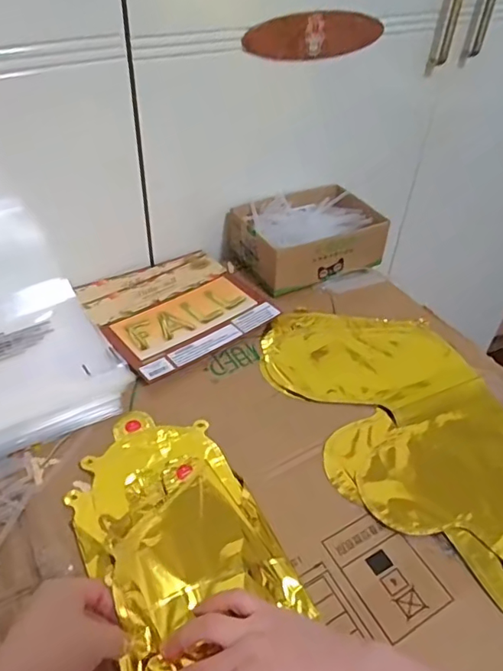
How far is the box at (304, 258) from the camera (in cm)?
71.3
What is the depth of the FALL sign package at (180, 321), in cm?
62.0
